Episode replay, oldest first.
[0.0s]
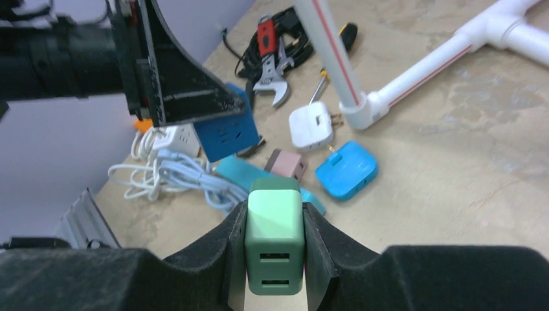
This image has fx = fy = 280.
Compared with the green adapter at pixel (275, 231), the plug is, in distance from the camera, farther.
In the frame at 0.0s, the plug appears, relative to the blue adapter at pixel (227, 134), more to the right.
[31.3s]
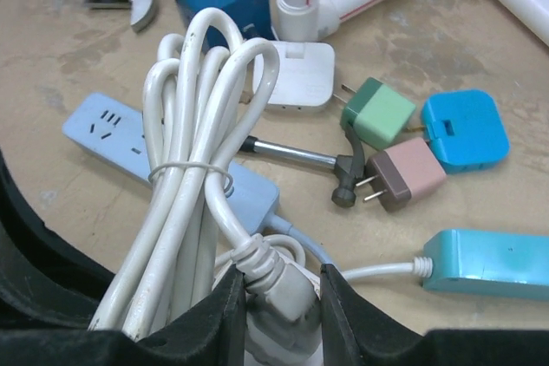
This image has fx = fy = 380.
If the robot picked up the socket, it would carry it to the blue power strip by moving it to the right in the frame.
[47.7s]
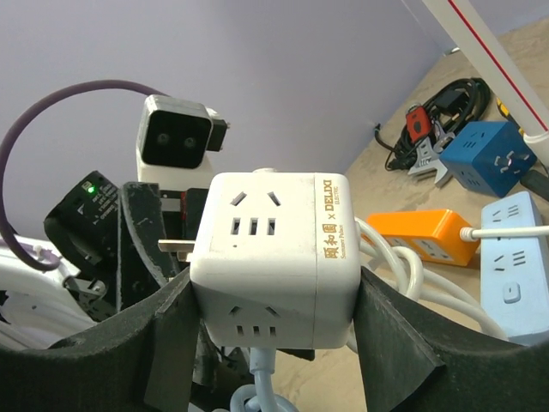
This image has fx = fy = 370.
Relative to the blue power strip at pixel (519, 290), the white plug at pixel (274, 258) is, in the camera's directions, 18 cm left, 4 cm up and 16 cm back.
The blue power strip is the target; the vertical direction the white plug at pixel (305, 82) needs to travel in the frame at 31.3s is down.
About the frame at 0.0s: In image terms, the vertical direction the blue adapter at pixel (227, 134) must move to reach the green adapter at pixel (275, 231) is down.
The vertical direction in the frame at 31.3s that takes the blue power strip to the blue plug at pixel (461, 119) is up.
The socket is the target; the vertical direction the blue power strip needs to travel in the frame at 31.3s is up.
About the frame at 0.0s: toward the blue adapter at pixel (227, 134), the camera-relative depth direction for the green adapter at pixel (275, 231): farther
